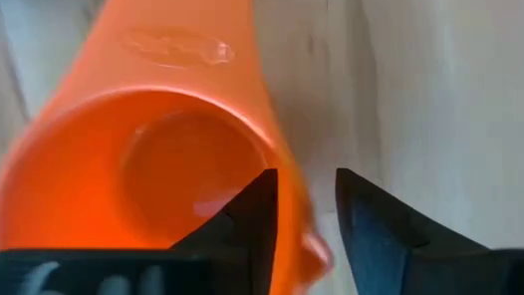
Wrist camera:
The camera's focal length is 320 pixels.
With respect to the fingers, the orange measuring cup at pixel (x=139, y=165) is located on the left.
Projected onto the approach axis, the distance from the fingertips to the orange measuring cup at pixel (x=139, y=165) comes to 2.0 centimeters.
